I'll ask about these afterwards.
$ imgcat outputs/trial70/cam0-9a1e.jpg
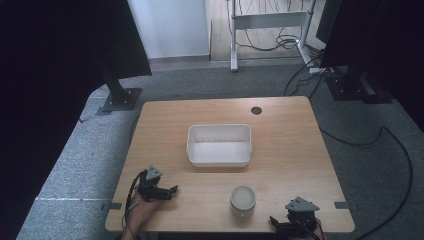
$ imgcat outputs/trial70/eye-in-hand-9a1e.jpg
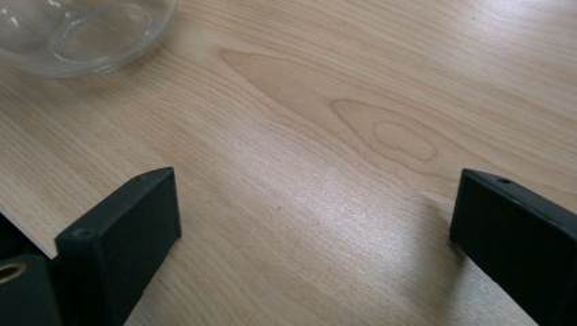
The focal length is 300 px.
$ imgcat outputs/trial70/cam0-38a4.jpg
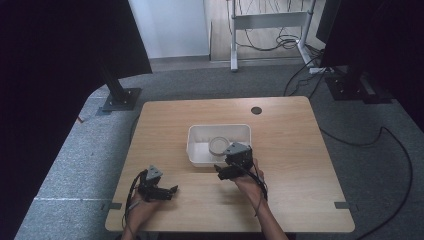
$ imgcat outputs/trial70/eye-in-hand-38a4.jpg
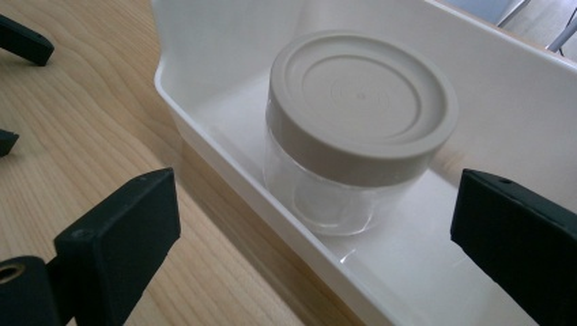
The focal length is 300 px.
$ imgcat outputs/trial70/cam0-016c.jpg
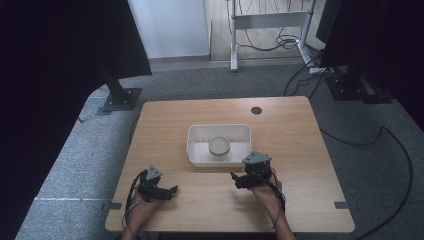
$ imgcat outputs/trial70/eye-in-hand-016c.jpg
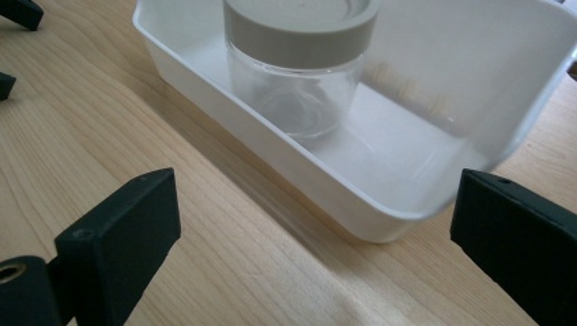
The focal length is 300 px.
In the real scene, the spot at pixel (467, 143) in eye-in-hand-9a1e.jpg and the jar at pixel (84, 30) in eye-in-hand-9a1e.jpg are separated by 17.7 cm, point to point.
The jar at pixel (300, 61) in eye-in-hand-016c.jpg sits 13.4 cm from the camera.
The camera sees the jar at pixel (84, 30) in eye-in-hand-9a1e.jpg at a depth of 13.9 cm.
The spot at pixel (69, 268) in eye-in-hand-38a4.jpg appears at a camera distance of 5.7 cm.
